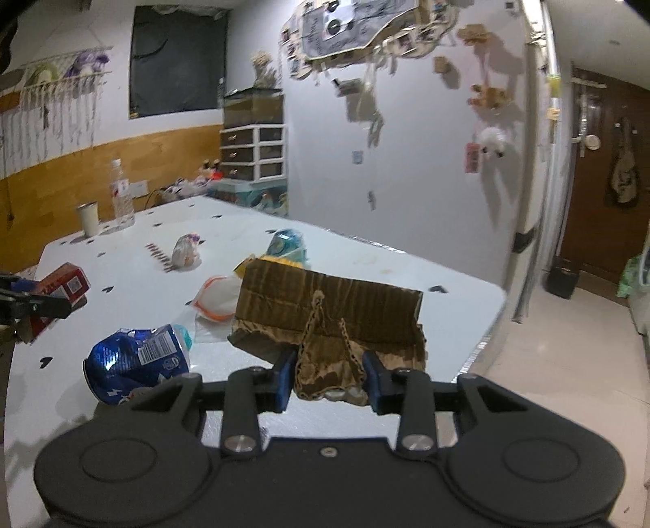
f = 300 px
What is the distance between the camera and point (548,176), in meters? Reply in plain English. 1.170 m.
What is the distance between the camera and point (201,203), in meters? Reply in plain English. 1.027 m.
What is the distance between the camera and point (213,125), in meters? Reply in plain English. 1.606 m.
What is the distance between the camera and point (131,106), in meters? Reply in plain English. 1.201 m.
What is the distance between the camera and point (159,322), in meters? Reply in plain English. 0.368 m.
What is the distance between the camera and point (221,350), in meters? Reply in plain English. 0.323 m.
